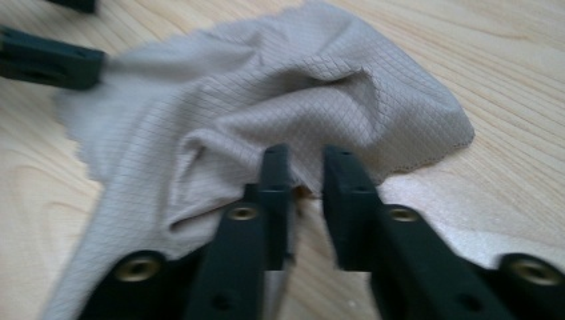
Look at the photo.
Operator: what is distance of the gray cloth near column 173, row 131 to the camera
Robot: 14.2 centimetres.
